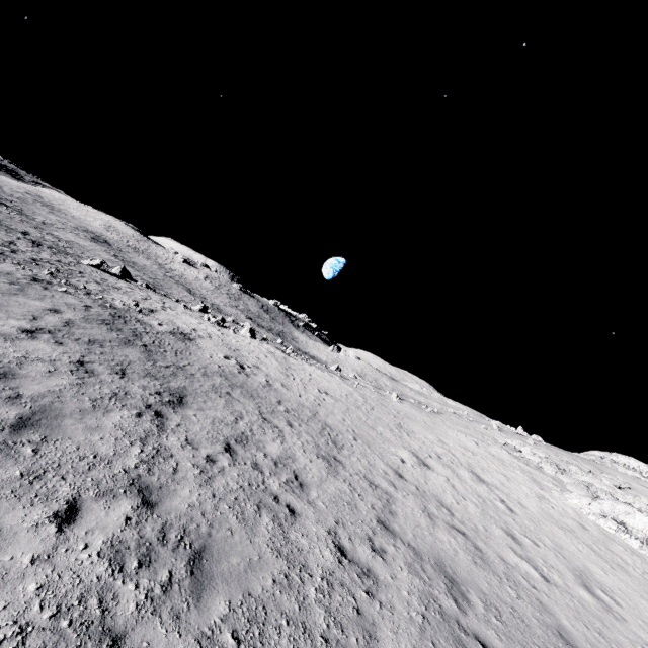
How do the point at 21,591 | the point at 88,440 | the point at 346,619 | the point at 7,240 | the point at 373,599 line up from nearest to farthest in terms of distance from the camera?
the point at 21,591 < the point at 346,619 < the point at 373,599 < the point at 88,440 < the point at 7,240

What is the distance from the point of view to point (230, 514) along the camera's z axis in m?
5.97

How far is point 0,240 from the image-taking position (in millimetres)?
22656

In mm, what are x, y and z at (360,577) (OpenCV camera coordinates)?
(684, 4697, 6000)

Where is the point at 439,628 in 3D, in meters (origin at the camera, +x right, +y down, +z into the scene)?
(2.03, 5.34, 5.68)

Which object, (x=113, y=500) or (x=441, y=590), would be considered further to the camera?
(x=441, y=590)

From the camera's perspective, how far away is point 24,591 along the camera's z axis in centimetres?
335

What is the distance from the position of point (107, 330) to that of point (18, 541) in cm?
1079

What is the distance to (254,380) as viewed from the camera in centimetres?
1620

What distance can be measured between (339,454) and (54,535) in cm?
875

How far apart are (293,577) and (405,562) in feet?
10.2

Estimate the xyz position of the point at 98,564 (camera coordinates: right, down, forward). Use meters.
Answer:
(-2.76, 2.94, 3.96)

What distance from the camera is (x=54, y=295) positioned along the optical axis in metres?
14.4

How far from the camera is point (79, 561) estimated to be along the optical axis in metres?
3.89

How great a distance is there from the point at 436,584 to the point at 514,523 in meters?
7.04

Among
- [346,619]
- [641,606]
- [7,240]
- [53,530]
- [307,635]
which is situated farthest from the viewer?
[7,240]

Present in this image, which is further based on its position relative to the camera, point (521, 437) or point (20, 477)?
point (521, 437)

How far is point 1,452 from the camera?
15.8ft

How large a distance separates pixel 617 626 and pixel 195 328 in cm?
2386

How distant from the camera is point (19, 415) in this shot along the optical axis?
575 centimetres

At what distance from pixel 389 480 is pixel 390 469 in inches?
43.1

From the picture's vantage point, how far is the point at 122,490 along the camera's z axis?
207 inches

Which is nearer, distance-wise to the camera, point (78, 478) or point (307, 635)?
point (307, 635)
